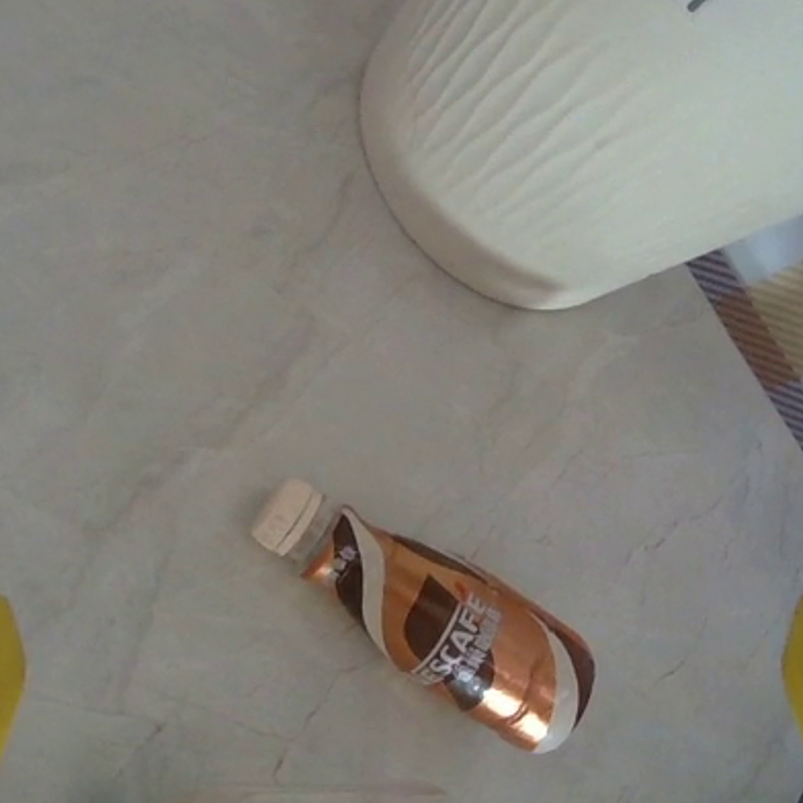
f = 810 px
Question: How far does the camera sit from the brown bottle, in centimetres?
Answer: 33.7 cm

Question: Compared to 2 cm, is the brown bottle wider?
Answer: Yes

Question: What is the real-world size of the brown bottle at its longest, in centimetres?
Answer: 16.3 cm

